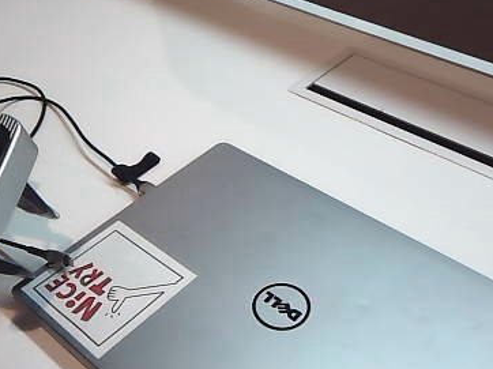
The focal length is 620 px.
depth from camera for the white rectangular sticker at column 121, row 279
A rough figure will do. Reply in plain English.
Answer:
Along the camera's viewing axis, the white rectangular sticker at column 121, row 279 is 45cm out.
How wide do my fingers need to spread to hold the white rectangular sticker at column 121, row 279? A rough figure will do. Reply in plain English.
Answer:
The true width of the white rectangular sticker at column 121, row 279 is 9cm.
